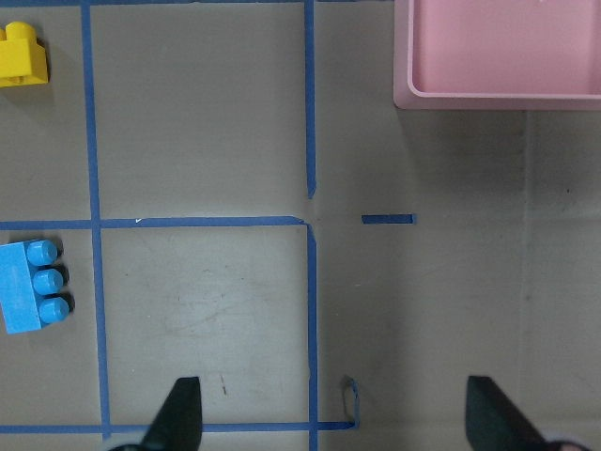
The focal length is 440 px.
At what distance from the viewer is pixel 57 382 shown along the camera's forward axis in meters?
0.499

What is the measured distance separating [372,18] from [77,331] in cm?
47.7

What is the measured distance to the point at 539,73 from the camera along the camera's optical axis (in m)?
0.469

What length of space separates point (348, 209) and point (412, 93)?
0.495 feet

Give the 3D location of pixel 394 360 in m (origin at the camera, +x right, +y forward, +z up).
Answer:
(0.105, 0.498, -0.152)

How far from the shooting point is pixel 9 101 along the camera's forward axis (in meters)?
0.473

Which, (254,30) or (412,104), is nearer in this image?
(412,104)

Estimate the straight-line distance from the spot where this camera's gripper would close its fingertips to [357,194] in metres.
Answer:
0.339

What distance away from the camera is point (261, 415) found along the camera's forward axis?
1.649 ft

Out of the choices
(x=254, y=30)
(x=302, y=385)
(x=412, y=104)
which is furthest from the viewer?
(x=302, y=385)

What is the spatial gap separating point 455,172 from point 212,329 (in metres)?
0.324

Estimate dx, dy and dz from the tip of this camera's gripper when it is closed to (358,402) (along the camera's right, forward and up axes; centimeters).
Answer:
(5.1, 34.1, -14.4)

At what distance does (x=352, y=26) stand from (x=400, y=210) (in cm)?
20.5

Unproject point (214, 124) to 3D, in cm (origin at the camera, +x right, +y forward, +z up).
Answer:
(-9.6, 47.6, 11.2)

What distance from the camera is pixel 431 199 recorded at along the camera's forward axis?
483mm

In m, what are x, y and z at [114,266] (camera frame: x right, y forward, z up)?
(-0.212, 0.489, -0.044)

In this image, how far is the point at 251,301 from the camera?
492 millimetres

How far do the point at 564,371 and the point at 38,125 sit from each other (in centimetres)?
65.3

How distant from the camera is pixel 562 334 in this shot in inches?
19.51

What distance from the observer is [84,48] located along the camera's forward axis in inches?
18.46

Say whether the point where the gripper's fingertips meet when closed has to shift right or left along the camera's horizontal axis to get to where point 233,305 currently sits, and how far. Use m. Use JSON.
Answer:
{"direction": "left", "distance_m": 0.091}

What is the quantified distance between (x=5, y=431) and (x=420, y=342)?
0.492 meters

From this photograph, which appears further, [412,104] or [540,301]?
[540,301]

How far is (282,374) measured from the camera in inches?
19.64

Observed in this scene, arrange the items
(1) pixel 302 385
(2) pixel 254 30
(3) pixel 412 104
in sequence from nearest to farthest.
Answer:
(3) pixel 412 104
(2) pixel 254 30
(1) pixel 302 385

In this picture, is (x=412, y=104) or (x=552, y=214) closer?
(x=412, y=104)

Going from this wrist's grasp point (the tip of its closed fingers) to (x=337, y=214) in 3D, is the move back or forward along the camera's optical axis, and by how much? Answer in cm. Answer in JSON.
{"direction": "forward", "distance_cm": 32.4}
